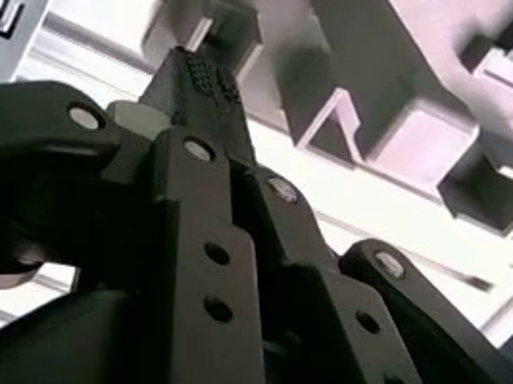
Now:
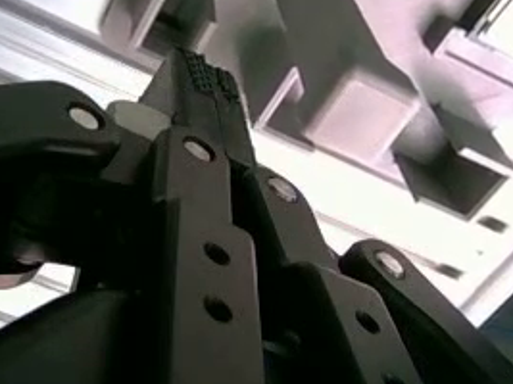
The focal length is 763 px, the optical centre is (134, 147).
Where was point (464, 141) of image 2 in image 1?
[501, 158]
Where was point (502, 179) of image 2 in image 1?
out of view
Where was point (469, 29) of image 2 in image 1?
[508, 49]
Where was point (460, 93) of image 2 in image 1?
[495, 110]
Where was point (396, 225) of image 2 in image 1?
[428, 242]
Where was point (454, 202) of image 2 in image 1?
[490, 218]
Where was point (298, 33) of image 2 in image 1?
[341, 54]
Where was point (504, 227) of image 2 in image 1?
out of view
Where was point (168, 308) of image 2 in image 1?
on the gripper
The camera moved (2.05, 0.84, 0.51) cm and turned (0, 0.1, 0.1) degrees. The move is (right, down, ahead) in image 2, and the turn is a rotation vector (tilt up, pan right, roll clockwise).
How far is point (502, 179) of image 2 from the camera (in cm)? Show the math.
Match in image 1: out of view, so can't triangulate
Depth ≈ 36.6 cm
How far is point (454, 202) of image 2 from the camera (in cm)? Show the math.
Match in image 1: (490, 218)
Lens distortion: small
With the camera's turn undone = (490, 218) rotated by (0, -0.1, -0.1) degrees = (489, 217)
Shift in x = 489 − 454 = 35 px
Pixels from centre = 489 − 134 = 355 px
Depth = (focal length × move right − pixels from centre × move ahead) / shift = (763 × 2.05 − 355 × 0.51) / 35 = (1564.15 − 181.05) / 35 = 1383.1 / 35 = 39.5 cm
